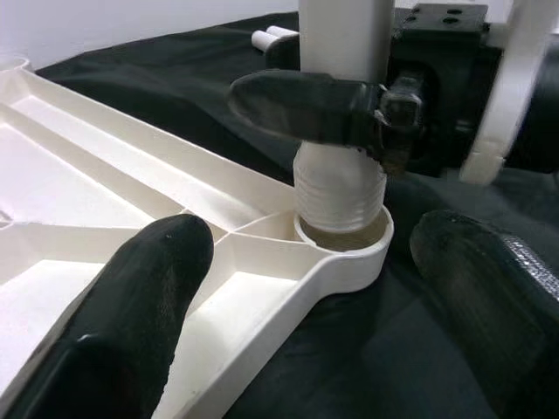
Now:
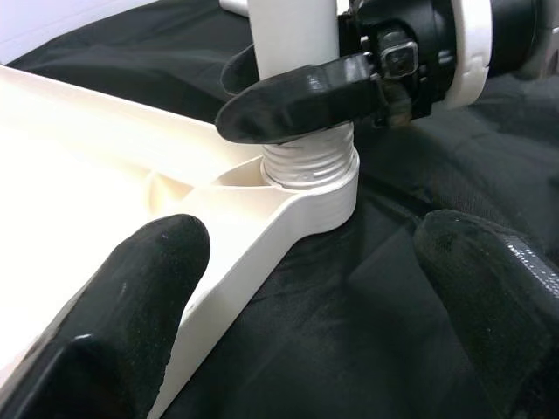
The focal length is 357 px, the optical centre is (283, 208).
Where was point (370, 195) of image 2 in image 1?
[388, 262]
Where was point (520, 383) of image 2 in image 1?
on the gripper
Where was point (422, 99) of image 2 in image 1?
moved
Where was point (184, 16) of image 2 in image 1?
[216, 48]
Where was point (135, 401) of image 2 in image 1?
on the gripper
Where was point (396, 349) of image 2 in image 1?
out of view
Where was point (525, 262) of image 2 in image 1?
on the gripper
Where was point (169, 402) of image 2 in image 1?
out of view
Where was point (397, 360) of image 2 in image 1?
out of view
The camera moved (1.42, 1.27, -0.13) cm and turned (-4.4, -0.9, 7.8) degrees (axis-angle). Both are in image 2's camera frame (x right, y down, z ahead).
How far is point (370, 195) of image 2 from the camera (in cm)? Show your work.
Same point in image 1: (388, 262)
Lens distortion: small
Corrected for the turn = (388, 262) rotated by (4.4, 0.9, -7.8) degrees = (398, 219)
Disparity in x = 398 - 370 = 28 px
Pixels from centre = 398 - 283 = 115 px
Depth = (focal length × move right - pixels from centre × move ahead) / disparity = (357 × 1.42 - 115 × (-0.13)) / 28 = (506.94 - (-14.95)) / 28 = 521.89 / 28 = 18.6 cm
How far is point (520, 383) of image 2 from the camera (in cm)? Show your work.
Same point in image 1: it moves with the camera, so can't triangulate
Depth by eye ≈ 6.1 cm
